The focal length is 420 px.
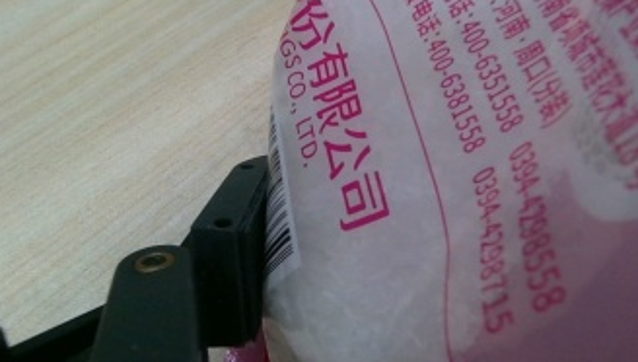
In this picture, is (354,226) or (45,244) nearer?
(354,226)

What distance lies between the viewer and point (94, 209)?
0.111m

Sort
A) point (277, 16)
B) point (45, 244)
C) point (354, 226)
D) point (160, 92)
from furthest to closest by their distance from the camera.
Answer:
1. point (277, 16)
2. point (160, 92)
3. point (45, 244)
4. point (354, 226)

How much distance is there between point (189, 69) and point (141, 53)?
17 millimetres

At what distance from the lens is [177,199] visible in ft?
0.374

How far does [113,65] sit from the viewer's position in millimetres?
136

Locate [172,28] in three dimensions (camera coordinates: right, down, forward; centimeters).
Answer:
(-4.8, -5.1, 14.6)

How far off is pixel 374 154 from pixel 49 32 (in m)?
0.131

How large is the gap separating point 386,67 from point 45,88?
11.3 cm

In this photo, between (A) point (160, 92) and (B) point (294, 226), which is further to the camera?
(A) point (160, 92)

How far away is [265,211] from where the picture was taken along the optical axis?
0.075 meters

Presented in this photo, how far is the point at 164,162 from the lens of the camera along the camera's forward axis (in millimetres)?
119

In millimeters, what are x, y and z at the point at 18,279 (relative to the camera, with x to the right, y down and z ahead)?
(-69, 23, 102)

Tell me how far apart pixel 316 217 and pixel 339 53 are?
0.084 feet

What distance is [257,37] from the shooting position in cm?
14.6

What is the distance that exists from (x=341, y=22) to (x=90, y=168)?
84 millimetres

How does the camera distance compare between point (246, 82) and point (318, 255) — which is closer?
point (318, 255)

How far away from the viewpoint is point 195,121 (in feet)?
0.417

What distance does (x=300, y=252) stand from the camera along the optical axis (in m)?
0.065

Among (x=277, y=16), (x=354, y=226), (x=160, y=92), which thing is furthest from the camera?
(x=277, y=16)

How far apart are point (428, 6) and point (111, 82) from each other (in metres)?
0.106

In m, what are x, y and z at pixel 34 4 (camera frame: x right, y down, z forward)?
(-0.093, -0.058, 0.147)

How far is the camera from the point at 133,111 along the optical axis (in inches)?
5.02
